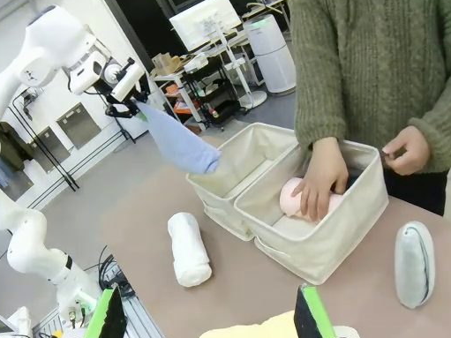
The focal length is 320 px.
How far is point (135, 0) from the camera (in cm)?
374.7
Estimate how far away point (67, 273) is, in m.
1.013
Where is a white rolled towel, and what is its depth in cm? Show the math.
Pixel: (188, 248)
Opposite edges: (172, 252), (203, 245)
Size in pixels = √((203 - 172)² + (252 - 245)²) = 32 px
Real size ≈ 7.8 cm
Depth = focal length × real size / size in pixels = 320 × 7.8 / 32 = 78.0 cm
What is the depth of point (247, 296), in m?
0.674
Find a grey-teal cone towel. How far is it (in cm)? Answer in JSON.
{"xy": [414, 263], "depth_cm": 40.2}
